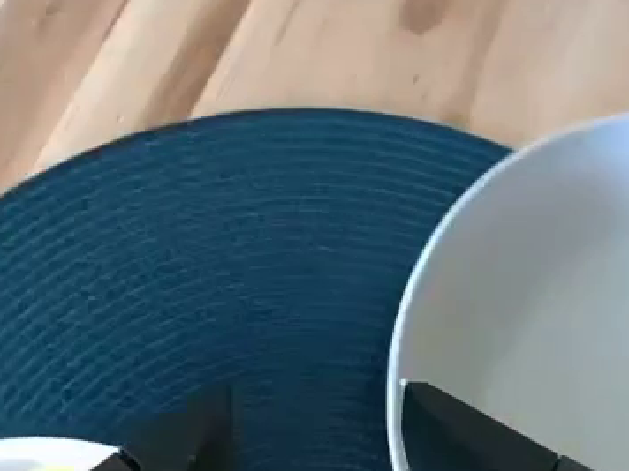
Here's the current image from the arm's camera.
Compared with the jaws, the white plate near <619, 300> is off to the right.
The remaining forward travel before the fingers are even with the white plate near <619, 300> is 109 millimetres.
